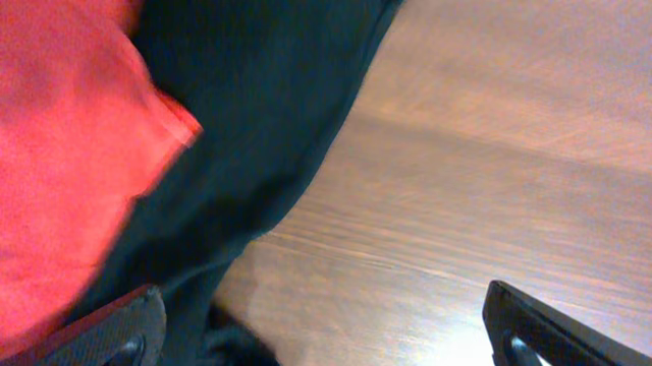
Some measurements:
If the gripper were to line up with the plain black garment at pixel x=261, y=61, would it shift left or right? Left
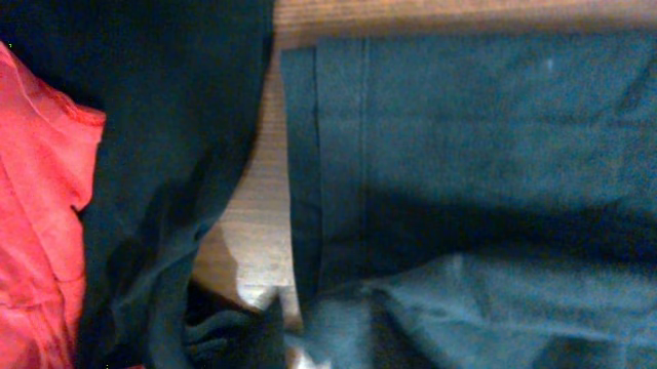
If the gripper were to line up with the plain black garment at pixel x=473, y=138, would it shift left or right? Right
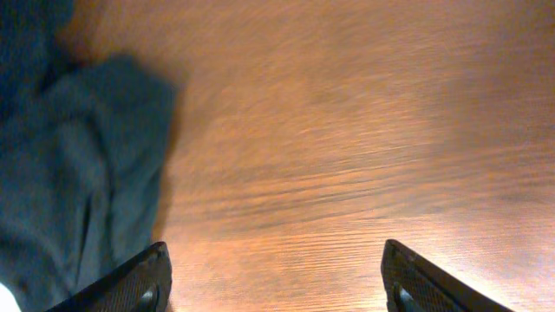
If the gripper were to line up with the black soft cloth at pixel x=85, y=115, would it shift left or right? Left
